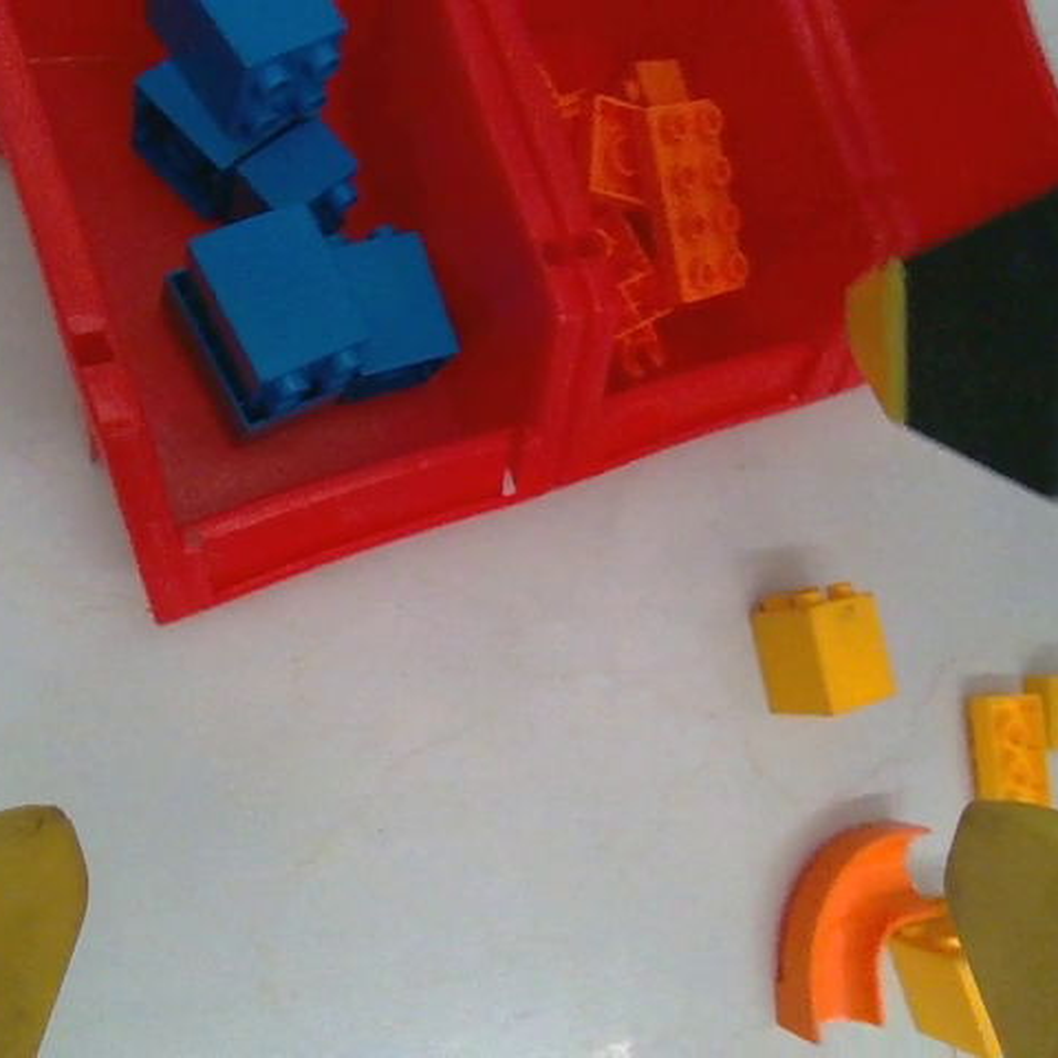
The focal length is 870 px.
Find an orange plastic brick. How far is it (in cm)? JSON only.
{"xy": [686, 170], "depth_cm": 28.6}
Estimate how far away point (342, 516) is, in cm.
22.8
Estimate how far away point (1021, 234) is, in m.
0.153
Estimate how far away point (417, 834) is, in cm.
26.2
